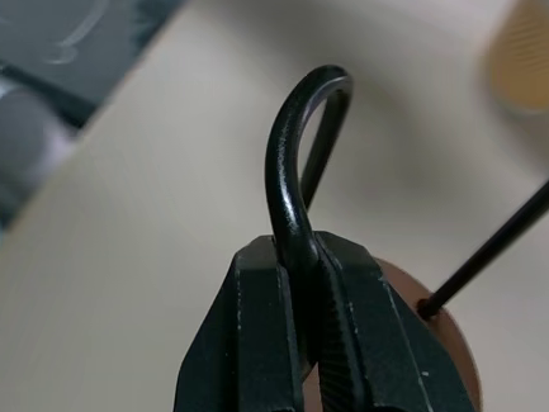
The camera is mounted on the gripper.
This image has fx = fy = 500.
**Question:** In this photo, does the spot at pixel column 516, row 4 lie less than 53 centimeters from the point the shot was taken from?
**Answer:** Yes

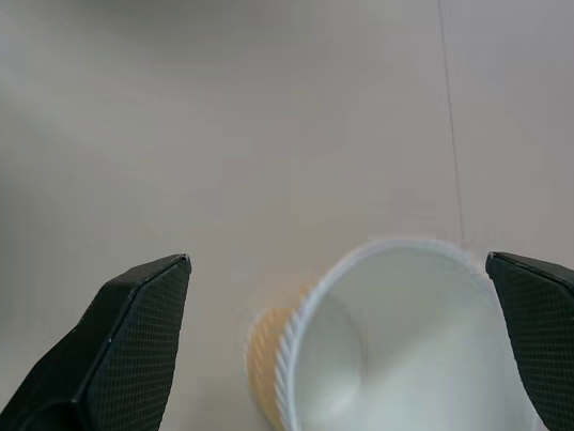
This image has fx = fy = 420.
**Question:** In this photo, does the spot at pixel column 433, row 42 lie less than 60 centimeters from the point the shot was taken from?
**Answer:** Yes

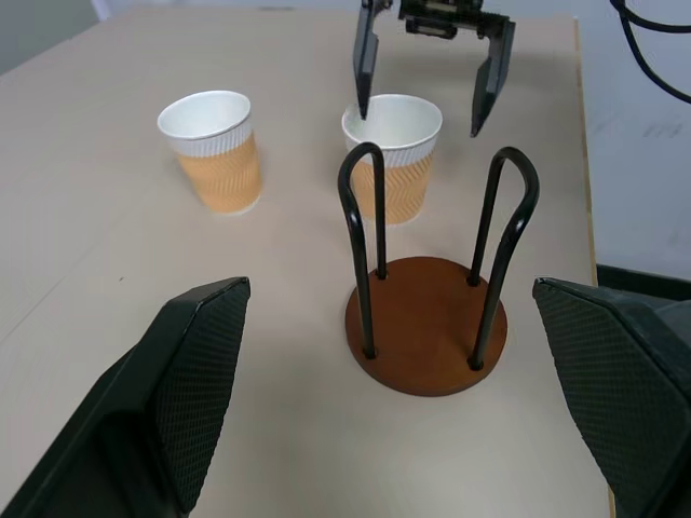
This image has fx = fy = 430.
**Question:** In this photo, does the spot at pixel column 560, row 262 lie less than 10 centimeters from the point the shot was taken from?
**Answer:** No

